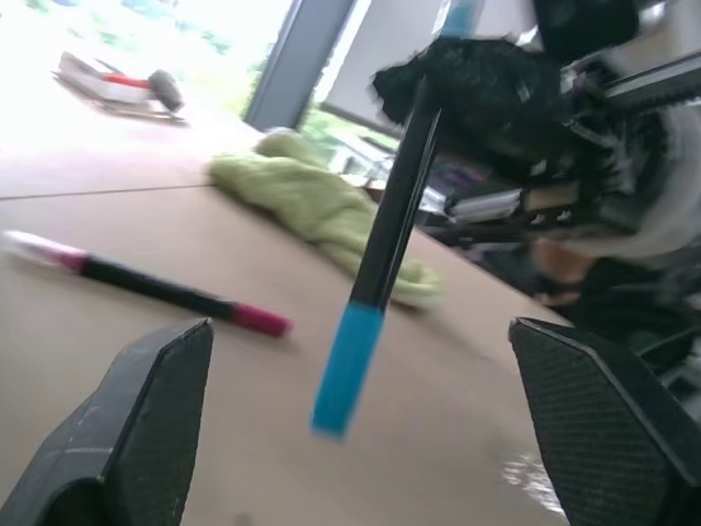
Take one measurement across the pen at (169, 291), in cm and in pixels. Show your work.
Real size ≈ 14.5 cm
Opposite edges: (5, 237), (286, 331)
Size in pixels = √((286 - 5)² + (331 - 237)²) = 296 px
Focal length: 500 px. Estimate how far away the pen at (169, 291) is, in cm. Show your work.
Distance from the camera = focal length × real size / size in pixels = 500 × 14.5 / 296 = 24.5 cm
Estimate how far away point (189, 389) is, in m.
0.09
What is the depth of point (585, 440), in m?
0.07
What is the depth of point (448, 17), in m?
0.14
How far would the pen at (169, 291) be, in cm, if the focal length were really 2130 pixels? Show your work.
Distance from the camera = focal length × real size / size in pixels = 2130 × 14.5 / 296 = 104.3 cm
